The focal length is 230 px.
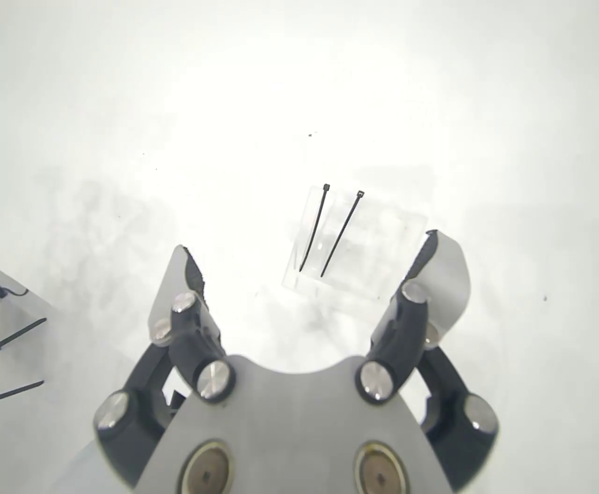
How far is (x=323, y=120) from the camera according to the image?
0.657 feet

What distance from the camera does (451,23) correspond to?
16.5cm

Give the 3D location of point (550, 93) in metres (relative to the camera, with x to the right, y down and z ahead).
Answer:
(0.182, -0.105, 0.153)

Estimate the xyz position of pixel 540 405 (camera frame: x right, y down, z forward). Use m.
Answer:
(0.203, 0.144, 0.177)

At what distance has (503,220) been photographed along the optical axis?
0.556 feet

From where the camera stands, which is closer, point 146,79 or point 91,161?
point 146,79

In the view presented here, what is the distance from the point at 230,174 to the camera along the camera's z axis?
0.233 m

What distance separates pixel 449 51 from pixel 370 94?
6.3cm

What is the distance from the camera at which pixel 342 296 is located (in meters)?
0.211

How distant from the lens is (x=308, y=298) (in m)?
0.221

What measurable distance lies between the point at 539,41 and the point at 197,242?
1.149 ft

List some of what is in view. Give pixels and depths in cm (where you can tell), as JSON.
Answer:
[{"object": "clear flat plate", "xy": [397, 243]}, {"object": "table", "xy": [139, 139], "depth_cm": 26.2}]

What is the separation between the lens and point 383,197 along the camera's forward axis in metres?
0.193

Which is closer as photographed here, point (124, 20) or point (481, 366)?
point (481, 366)

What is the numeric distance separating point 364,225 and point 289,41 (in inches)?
7.52

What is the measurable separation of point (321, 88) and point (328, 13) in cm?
6.3

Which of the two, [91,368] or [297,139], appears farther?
[91,368]

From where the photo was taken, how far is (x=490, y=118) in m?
0.165
